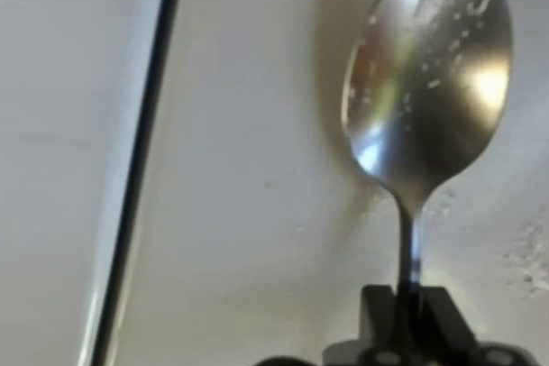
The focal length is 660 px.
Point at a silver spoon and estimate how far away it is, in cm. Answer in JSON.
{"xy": [431, 73], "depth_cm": 14.2}
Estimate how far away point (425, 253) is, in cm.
18.0
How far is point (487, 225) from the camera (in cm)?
17.9
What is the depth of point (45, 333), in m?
0.17
